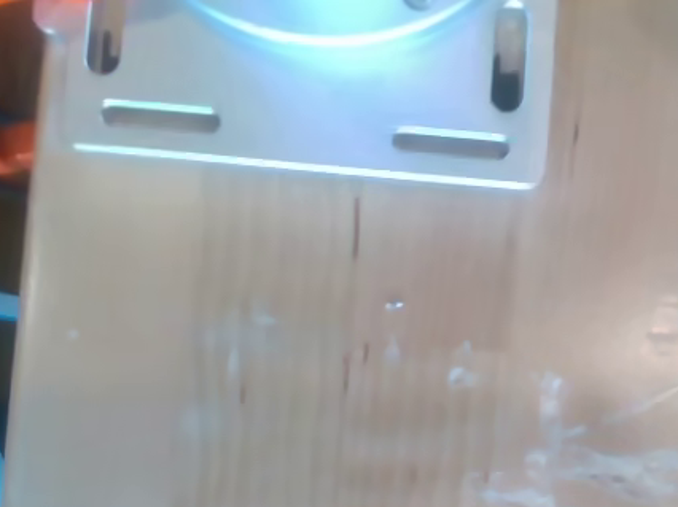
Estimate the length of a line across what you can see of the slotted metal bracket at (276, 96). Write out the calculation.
Physical span ≈ 13.2 cm
Edges: (48, 96), (551, 96)
Span in the image = 551 - 48 = 503 px
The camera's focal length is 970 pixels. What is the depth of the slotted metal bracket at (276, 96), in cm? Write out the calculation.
Depth = focal length × physical span / span in the image = 970 × 13.2 / 503 = 25.5 cm
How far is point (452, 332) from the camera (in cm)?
26.4
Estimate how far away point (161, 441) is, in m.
0.261
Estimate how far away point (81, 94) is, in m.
0.253
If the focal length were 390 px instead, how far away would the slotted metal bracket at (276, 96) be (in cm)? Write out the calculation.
Depth = focal length × physical span / span in the image = 390 × 13.2 / 503 = 10.2 cm
